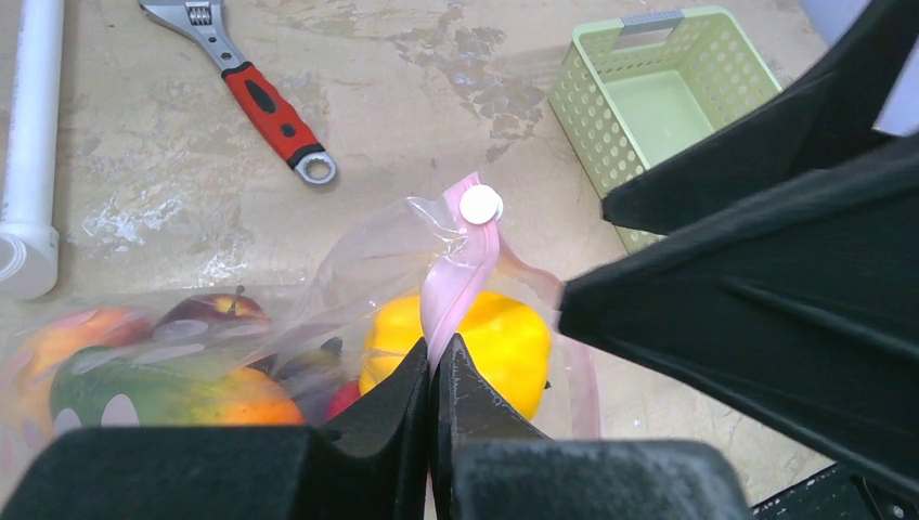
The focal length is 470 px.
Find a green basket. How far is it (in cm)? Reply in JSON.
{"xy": [607, 120], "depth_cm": 41.3}
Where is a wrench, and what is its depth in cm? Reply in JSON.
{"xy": [272, 108], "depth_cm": 39.5}
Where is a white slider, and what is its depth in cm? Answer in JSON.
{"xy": [480, 203], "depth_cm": 16.8}
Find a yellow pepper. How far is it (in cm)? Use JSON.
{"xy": [506, 337], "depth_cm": 22.4}
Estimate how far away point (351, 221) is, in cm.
39.6
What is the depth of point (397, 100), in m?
0.449
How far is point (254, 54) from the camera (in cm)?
42.7
